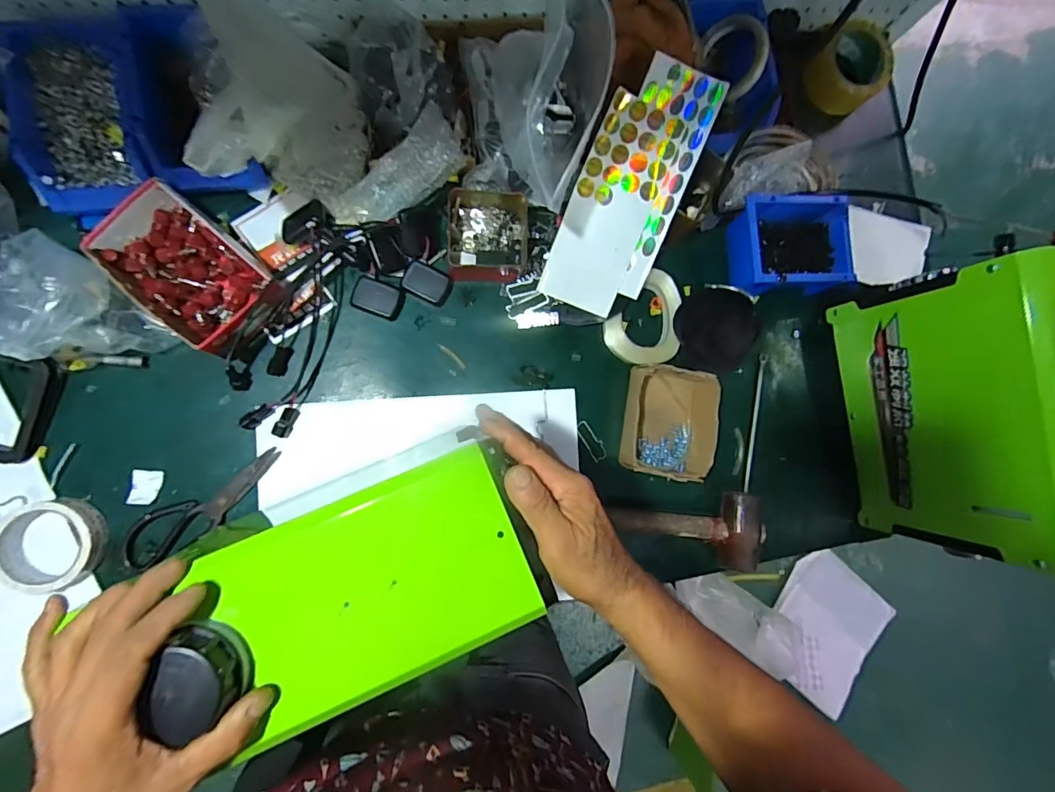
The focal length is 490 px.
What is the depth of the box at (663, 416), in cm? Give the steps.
Endpoints: (669, 365), (669, 479)
True span ≈ 14.6 cm
Span in the image = 479 − 365 = 114 px
Distance from the camera = focal length × true span / span in the image = 490 × 14.6 / 114 = 62.8 cm
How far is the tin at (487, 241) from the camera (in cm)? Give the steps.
Endpoints: (487, 191), (487, 282)
True span ≈ 11.5 cm
Span in the image = 282 − 191 = 91 px
Distance from the camera = focal length × true span / span in the image = 490 × 11.5 / 91 = 61.9 cm
